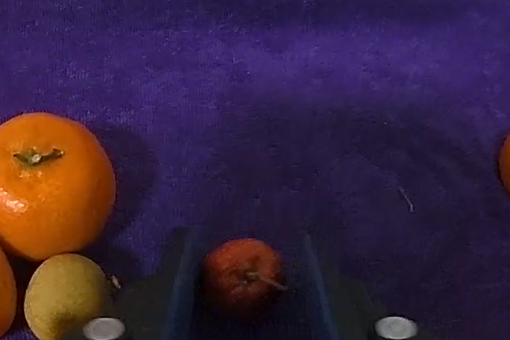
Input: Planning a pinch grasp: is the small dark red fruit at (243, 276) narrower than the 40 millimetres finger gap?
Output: Yep
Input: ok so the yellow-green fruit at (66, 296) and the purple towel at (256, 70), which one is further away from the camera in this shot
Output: The purple towel
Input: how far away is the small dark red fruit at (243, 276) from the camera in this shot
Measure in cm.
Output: 11.5 centimetres
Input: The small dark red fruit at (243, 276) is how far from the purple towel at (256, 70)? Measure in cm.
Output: 9.6 centimetres
